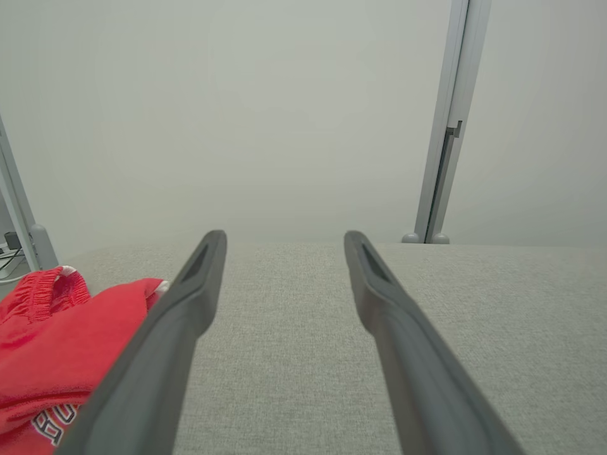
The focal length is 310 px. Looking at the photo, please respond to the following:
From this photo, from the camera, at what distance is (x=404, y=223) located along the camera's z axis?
0.74 metres

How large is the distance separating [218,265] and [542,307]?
355 millimetres

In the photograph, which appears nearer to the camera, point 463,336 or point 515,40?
point 463,336

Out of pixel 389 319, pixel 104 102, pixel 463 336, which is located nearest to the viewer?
pixel 389 319

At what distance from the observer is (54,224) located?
784mm

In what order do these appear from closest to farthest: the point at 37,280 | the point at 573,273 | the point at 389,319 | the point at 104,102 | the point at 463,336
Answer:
the point at 389,319 → the point at 463,336 → the point at 37,280 → the point at 573,273 → the point at 104,102

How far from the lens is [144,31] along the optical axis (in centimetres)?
58.1

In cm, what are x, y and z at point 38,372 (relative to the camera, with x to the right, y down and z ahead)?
(-16.3, 8.9, 18.1)

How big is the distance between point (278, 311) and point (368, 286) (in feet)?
0.80

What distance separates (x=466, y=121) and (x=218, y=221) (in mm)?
598

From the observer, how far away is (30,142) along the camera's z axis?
687 mm

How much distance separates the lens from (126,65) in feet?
2.00

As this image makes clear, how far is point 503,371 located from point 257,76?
2.008 feet

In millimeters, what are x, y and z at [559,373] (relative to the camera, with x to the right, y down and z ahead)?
(201, 115, 242)

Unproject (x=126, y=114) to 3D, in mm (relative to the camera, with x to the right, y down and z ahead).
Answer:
(-387, -249, 652)

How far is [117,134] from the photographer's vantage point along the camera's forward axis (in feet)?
2.21

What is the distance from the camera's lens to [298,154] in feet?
2.23

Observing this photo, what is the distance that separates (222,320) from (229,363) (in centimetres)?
5.3

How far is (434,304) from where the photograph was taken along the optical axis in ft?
1.05

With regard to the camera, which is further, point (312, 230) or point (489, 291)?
point (312, 230)

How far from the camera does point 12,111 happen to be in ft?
2.15

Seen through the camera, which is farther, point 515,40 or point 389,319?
point 515,40

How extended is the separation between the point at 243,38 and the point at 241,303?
52.3 centimetres
